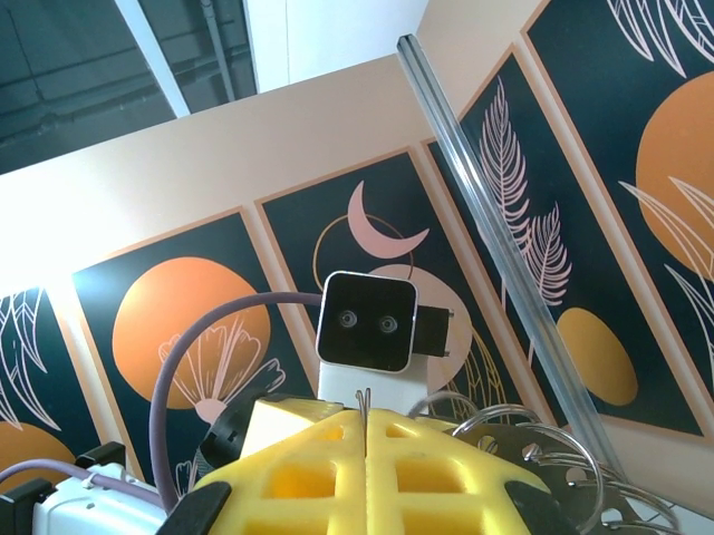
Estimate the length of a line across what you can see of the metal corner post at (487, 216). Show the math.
Real span ~ 91.1 cm
Endpoints: (402, 37), (604, 463)
Span in pixels = sqrt((604 - 402)**2 + (463 - 37)**2) = 471 px
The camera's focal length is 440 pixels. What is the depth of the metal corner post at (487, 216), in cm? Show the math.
Distance from the camera = focal length * real span / span in pixels = 440 * 91.1 / 471 = 85.1 cm
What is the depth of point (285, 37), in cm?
200.3
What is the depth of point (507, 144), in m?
0.751
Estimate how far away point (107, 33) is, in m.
2.514
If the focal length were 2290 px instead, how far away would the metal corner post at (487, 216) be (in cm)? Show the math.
Distance from the camera = focal length * real span / span in pixels = 2290 * 91.1 / 471 = 442.9 cm
